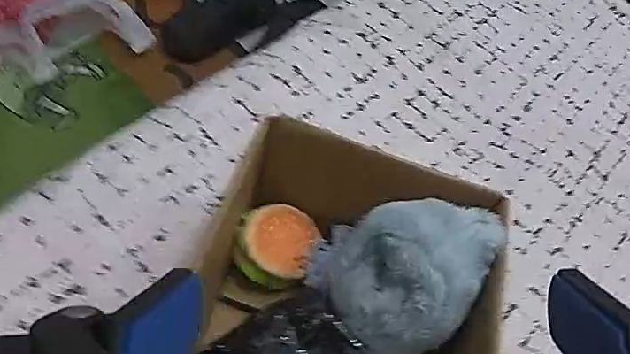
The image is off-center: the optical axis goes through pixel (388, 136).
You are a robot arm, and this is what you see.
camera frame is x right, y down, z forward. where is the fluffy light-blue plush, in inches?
0.5, 3.0, 12.9
